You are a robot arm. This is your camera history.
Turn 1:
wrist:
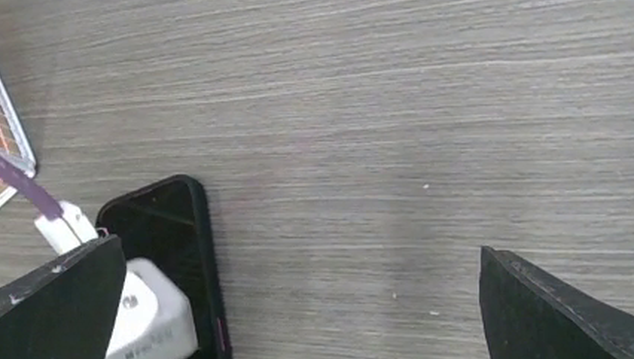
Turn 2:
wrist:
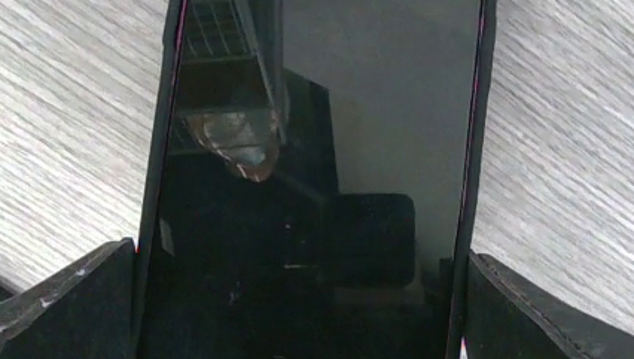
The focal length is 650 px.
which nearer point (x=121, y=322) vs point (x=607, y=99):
Point (x=121, y=322)
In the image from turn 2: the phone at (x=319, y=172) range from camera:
0.135 metres
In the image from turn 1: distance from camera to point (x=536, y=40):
0.333 metres
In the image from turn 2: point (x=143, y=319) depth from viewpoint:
0.133 metres
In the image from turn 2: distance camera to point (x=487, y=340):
0.121 metres
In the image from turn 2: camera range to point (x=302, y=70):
0.136 metres
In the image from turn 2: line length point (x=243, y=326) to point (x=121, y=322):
0.025 metres
